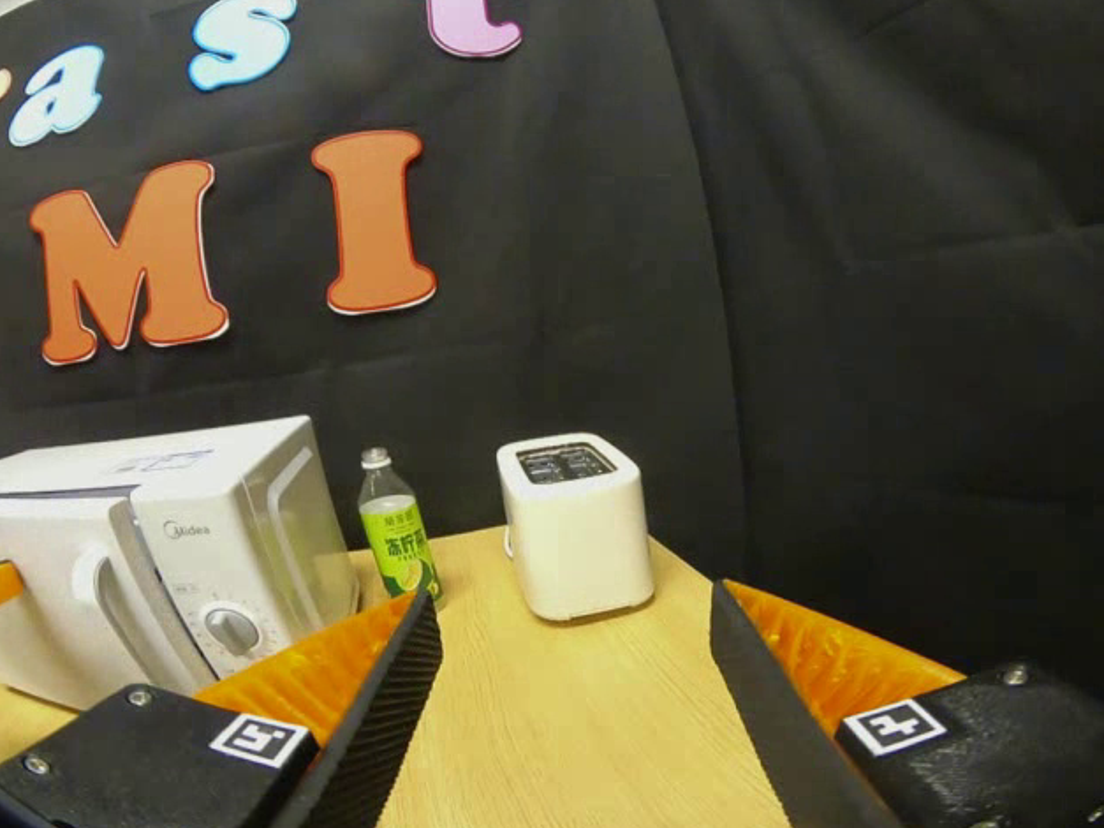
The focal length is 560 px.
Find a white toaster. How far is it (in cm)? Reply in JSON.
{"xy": [576, 525], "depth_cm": 47.5}
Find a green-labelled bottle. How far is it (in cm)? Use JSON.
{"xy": [395, 525], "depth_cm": 51.4}
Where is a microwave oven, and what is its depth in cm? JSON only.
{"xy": [136, 543], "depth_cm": 27.7}
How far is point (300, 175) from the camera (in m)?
0.79
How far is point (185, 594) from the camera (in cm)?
28.2
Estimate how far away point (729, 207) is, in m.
0.98
